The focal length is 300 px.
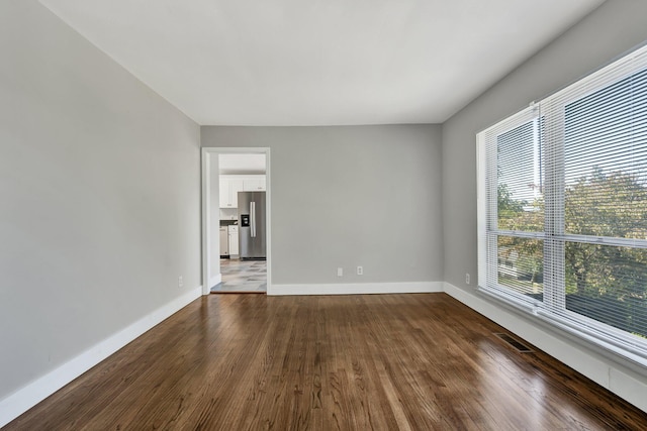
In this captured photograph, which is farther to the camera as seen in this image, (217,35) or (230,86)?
(230,86)

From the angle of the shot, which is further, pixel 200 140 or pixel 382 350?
pixel 200 140

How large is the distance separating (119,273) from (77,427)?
1250mm

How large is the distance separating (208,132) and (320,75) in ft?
7.55

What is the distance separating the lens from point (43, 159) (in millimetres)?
1871

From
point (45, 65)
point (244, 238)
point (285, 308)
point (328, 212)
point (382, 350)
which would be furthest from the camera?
point (244, 238)

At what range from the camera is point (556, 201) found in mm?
2338

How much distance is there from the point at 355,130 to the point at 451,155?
1412 mm

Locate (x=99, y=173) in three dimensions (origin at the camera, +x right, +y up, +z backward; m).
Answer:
(-1.79, 0.34, -2.36)

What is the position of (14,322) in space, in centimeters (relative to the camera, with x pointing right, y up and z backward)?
(-175, -61, -167)

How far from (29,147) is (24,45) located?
60cm

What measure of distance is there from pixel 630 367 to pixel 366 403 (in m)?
1.57

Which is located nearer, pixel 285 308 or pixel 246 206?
pixel 285 308

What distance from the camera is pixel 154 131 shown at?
3166 millimetres

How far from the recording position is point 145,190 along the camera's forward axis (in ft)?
9.81

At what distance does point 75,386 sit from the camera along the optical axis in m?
2.00

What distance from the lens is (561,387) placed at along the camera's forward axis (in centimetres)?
193

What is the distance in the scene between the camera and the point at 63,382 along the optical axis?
1.99 metres

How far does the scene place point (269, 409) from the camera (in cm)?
175

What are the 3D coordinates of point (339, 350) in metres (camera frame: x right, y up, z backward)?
(0.13, -1.15, -2.50)

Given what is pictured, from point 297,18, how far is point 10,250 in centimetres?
223

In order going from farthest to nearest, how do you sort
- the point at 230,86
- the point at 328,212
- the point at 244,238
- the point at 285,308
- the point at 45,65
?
1. the point at 244,238
2. the point at 328,212
3. the point at 285,308
4. the point at 230,86
5. the point at 45,65

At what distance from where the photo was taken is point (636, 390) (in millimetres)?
1705
